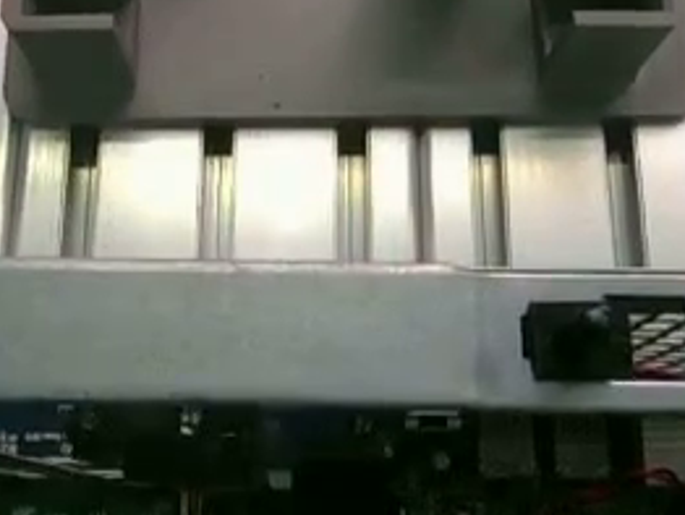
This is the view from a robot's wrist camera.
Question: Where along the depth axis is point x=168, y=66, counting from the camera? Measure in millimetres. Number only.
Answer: 305

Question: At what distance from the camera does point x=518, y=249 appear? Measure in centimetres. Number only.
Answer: 30.1

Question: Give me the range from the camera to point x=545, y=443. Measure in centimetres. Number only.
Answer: 25.9

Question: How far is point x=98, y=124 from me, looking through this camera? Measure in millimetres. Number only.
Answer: 303

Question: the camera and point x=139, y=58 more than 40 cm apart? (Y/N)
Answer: N

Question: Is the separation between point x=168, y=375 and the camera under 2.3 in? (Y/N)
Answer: N

